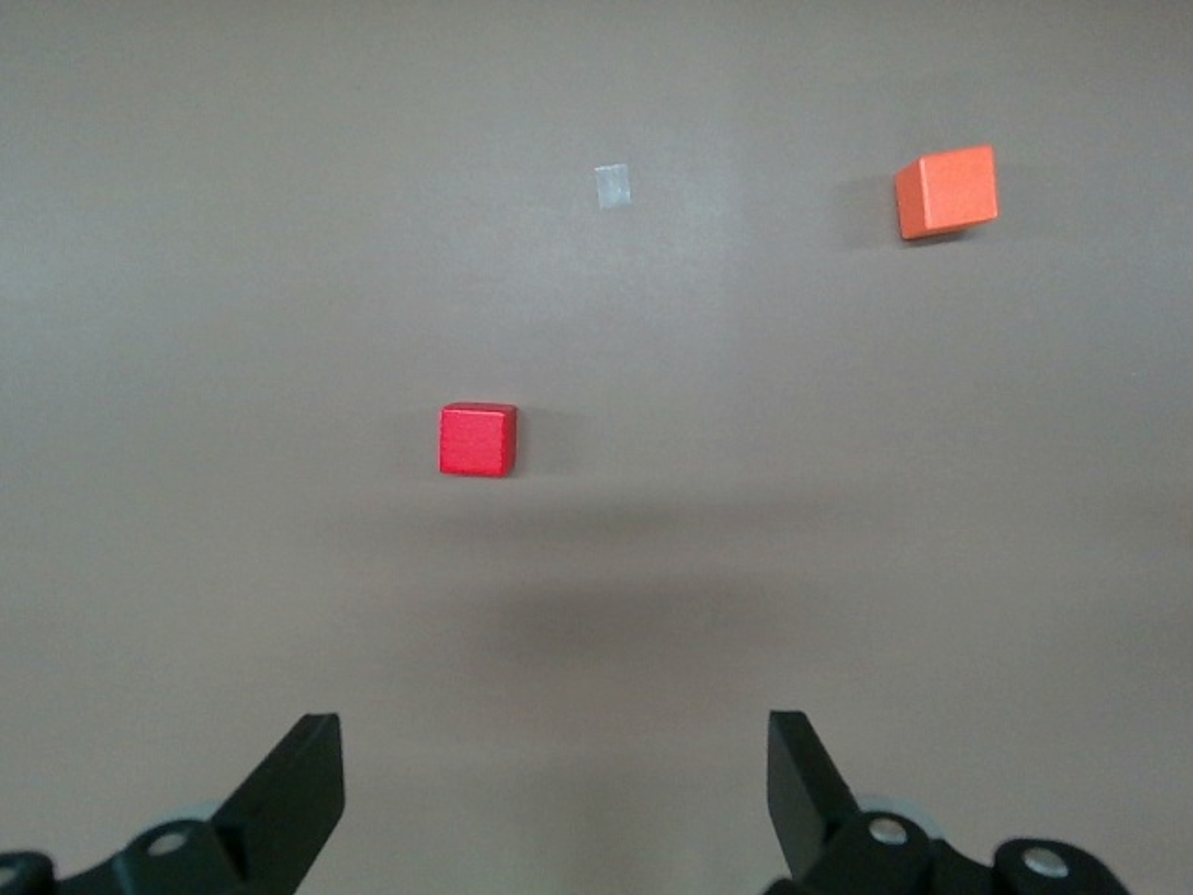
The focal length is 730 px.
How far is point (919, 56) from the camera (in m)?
0.518
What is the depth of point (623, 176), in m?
0.538
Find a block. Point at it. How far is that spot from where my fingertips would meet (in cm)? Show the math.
Where the fingertips would meet: at (557, 729), depth ≈ 16.4 cm
Block: at (946, 191), depth ≈ 49.0 cm
Ahead = object depth - fingertip depth = 49.0 - 16.4 = 32.6 cm
Right of the fingertips ≈ 24.5 cm
Down from the fingertips ≈ -24.3 cm
Distance = sqrt(ahead^2 + right^2 + down^2) = sqrt(32.6^2 + 24.5^2 + (-24.3)^2) = 47.5 cm
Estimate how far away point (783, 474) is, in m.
0.567
